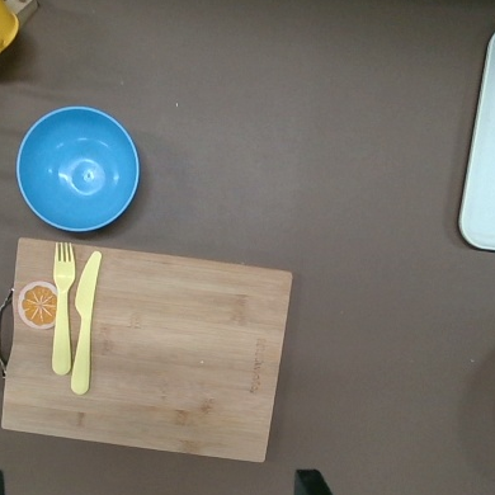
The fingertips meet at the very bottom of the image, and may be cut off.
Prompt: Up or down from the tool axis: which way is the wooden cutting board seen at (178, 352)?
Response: Down.

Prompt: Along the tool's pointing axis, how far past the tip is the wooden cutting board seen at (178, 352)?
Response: Approx. 16.7 in.

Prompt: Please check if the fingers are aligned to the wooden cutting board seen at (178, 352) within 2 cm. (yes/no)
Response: No

